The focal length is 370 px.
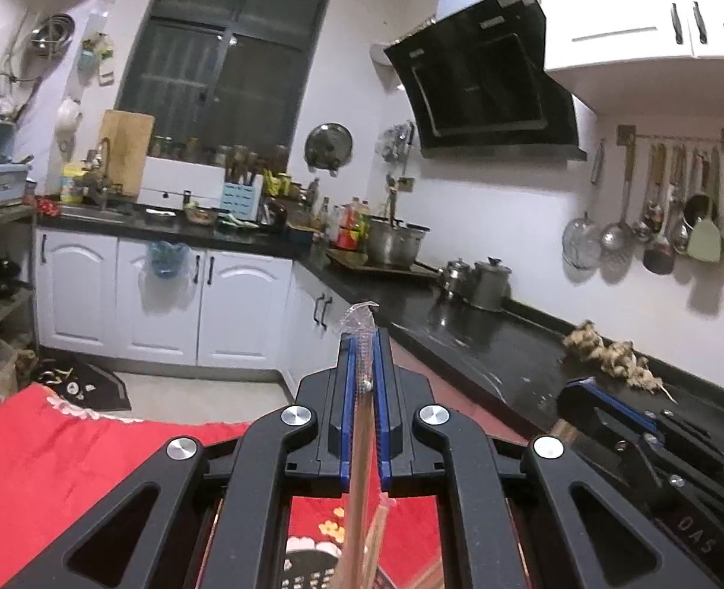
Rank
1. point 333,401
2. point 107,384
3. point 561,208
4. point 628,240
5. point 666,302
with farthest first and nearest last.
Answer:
point 107,384
point 561,208
point 628,240
point 666,302
point 333,401

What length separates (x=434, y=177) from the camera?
1736 millimetres

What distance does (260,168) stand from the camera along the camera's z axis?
203.7cm

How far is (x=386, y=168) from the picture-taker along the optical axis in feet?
6.950

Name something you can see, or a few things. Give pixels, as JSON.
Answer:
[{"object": "red cloth", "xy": [44, 469]}, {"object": "clear plastic wrapper", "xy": [362, 451]}, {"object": "black holder", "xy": [311, 588]}]

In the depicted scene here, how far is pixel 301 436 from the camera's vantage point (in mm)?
78

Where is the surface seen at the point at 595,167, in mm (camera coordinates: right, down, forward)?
(745, -383, 936)

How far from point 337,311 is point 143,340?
1.000 meters

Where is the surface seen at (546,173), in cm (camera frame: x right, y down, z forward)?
(66.0, -41.6, 113.4)

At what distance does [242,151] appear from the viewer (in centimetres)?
198.6

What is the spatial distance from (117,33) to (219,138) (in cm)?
99.5

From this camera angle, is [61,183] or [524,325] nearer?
[524,325]

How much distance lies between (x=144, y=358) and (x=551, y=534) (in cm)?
186.1

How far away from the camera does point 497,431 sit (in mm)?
594

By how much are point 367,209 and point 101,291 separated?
4.792 feet

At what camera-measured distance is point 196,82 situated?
6.027 ft

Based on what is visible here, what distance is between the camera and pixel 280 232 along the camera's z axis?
1.996 m
